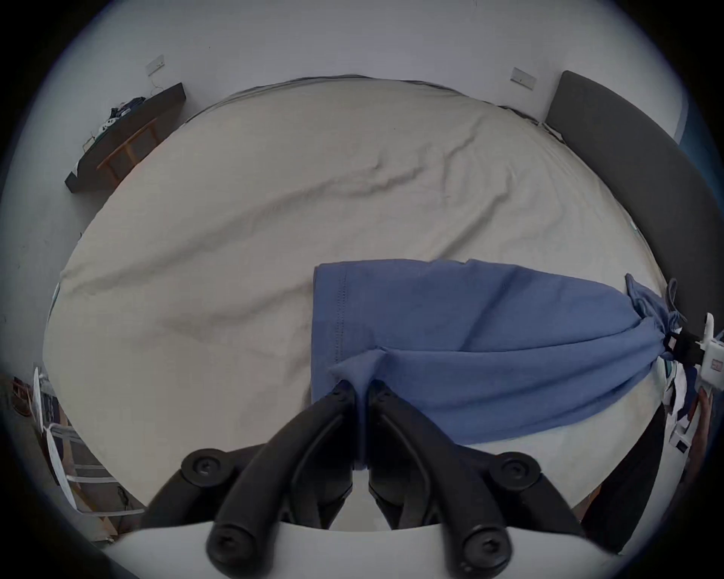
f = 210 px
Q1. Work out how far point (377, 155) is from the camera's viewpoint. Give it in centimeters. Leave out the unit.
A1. 26.5

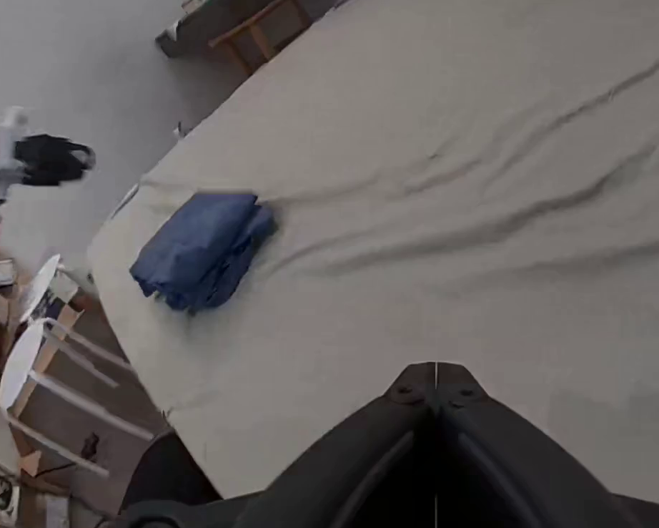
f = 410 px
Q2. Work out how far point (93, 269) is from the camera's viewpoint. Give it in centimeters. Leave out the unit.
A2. 87.4

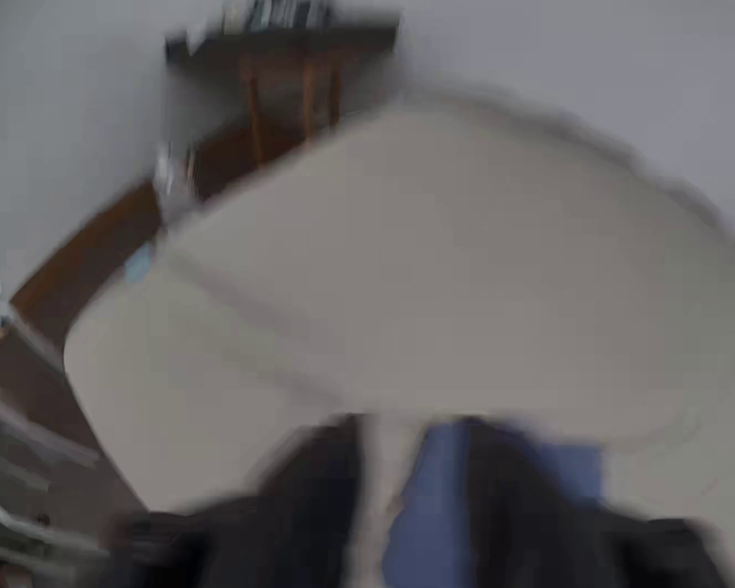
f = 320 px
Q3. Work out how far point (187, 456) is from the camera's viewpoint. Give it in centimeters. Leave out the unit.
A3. 29.3

